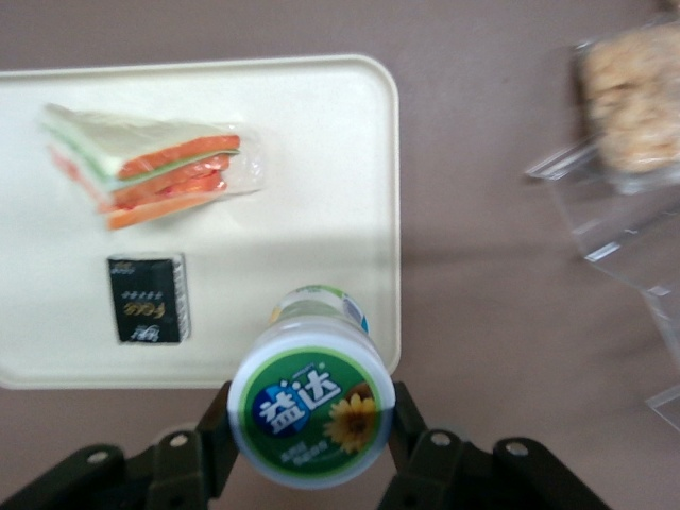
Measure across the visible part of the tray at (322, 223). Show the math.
Actual span ≈ 27.7 cm
Edges: (197, 63), (201, 387)
Span in the image = √((201 − 197)² + (387 − 63)²) = 324 px
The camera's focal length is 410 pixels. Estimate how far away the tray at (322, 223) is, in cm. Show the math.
Distance = focal length × actual span / span in the image = 410 × 27.7 / 324 = 35.1 cm
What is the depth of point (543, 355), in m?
0.36
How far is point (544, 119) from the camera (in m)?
0.32
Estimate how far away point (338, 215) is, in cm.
33.6
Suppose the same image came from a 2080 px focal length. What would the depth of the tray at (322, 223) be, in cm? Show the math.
Distance = focal length × actual span / span in the image = 2080 × 27.7 / 324 = 177.8 cm
